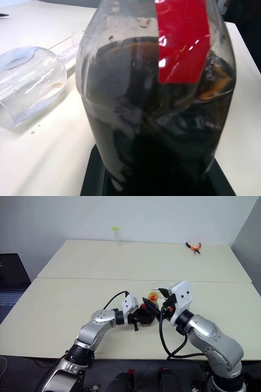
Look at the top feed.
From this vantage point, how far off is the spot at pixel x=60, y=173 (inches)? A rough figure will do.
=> 5 inches.
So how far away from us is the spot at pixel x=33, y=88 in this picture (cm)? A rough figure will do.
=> 18 centimeters.
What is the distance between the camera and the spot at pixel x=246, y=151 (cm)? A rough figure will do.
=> 16 centimeters.
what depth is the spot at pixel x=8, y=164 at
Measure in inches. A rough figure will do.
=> 6 inches.
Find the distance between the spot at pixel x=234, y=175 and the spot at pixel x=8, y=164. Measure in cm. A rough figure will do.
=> 20 centimeters.
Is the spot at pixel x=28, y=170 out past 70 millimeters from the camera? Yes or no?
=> Yes.
